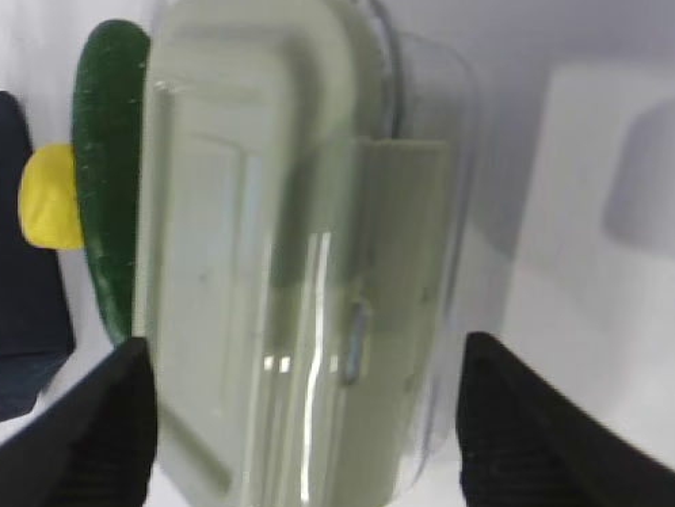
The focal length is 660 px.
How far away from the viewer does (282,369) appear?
0.144m

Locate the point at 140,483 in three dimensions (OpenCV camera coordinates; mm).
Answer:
(-32, 38, 109)

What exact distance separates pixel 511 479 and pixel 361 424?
0.177 ft

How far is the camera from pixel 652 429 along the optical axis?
0.480ft

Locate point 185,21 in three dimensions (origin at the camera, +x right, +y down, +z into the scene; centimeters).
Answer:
(-3.9, -6.0, 16.9)

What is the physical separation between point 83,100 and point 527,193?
0.695 ft

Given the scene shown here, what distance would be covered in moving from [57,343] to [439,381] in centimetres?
32.1

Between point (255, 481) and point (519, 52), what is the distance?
0.119m

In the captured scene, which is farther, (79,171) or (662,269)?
(79,171)

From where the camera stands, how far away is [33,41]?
0.476m

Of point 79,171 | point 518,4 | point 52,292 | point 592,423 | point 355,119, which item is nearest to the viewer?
point 592,423

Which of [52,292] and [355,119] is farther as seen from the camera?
[52,292]

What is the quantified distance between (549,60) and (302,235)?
0.072m

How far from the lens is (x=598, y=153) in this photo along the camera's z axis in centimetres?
14.9

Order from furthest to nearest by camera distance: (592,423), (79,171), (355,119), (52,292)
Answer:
(52,292)
(79,171)
(355,119)
(592,423)

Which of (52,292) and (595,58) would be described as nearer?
(595,58)

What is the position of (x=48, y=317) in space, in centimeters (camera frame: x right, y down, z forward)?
(-19.0, 4.2, 43.3)

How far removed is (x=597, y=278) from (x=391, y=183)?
5.6 cm

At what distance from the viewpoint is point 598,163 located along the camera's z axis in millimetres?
149

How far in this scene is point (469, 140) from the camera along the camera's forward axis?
0.175m

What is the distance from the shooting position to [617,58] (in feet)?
0.473

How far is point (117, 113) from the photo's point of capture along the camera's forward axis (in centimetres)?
28.7

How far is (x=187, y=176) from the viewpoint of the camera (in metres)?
0.171
